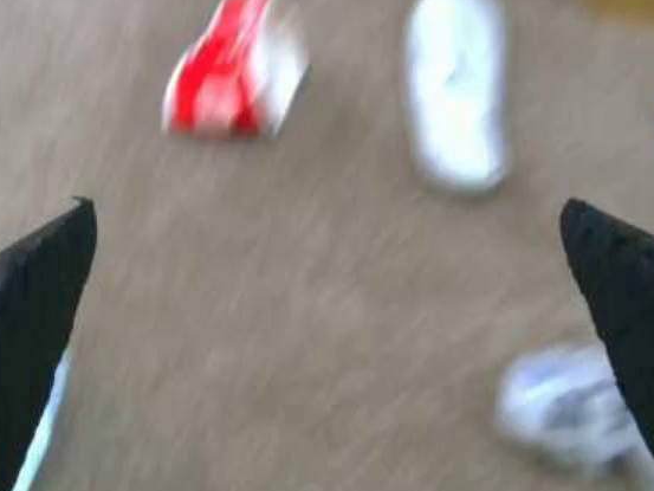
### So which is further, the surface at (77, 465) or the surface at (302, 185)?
The surface at (302, 185) is further.

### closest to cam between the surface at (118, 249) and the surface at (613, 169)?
Closer: the surface at (118, 249)

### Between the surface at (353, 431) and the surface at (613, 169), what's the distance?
I get 340 millimeters.

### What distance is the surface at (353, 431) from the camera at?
The depth is 391 millimeters.

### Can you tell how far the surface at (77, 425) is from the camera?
That's 368 millimeters.

